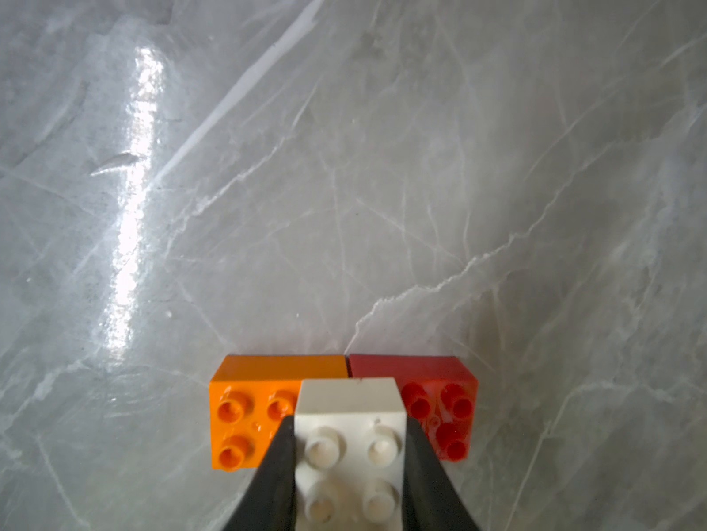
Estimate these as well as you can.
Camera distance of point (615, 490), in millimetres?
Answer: Along the camera's viewing axis, point (615, 490) is 157 millimetres out.
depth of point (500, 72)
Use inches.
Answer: The depth of point (500, 72) is 4.5 inches.
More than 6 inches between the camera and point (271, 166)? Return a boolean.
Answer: False
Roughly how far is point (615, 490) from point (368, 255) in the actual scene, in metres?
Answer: Between point (615, 490) and point (368, 255), the distance is 0.178 metres.
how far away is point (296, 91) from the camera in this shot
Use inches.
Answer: From where the picture was taken, point (296, 91) is about 4.2 inches away.
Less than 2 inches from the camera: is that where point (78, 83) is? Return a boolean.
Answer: False
